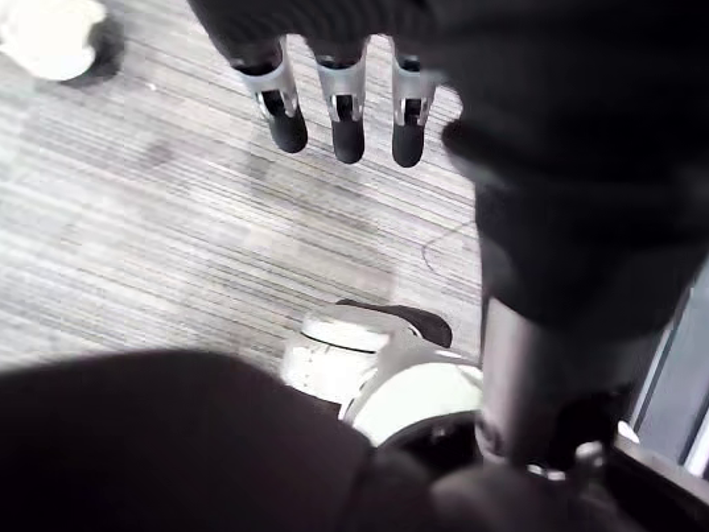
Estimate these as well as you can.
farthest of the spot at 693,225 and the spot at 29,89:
The spot at 29,89
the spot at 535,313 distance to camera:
7 centimetres
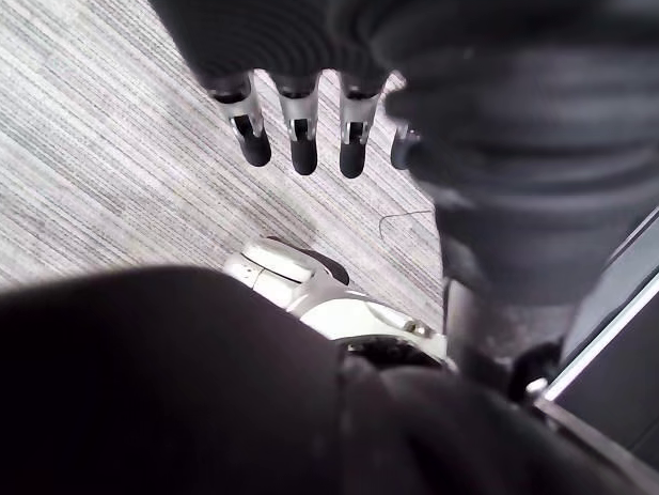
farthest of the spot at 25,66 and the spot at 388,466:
The spot at 25,66
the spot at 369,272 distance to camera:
61 centimetres
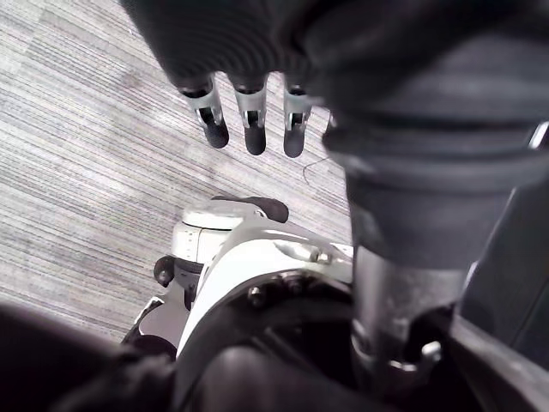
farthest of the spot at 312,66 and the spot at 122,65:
The spot at 122,65
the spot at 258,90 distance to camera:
13 centimetres
